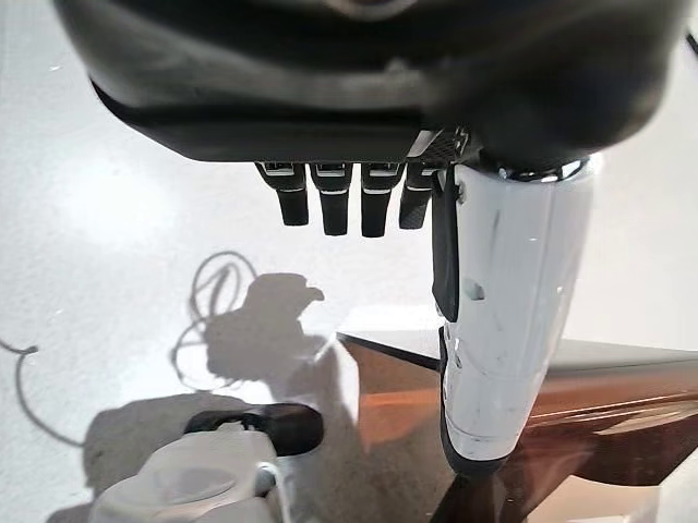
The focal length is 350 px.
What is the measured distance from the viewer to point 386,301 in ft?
1.959

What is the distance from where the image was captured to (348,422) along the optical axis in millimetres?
527

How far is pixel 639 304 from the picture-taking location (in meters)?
0.755

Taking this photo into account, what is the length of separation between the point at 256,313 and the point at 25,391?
28.3cm

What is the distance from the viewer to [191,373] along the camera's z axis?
482 mm

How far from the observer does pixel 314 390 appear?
0.525 meters

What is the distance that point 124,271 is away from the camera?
48.8 centimetres

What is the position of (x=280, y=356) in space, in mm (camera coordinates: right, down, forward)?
(-116, 150, 523)

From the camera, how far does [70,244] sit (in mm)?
477

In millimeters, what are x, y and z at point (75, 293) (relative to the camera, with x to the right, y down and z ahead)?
(-374, 50, 465)

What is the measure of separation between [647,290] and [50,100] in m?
1.154

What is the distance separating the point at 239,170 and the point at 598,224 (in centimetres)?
74.9

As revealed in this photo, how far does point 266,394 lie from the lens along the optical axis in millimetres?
504

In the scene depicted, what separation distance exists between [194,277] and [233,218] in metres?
0.108

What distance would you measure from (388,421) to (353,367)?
0.097 m

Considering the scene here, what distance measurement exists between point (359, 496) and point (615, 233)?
2.447 ft

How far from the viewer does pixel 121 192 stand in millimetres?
515

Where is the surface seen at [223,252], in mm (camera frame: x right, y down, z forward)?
(-207, -5, 538)

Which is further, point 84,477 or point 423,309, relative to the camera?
point 423,309

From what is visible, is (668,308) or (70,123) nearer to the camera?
(70,123)
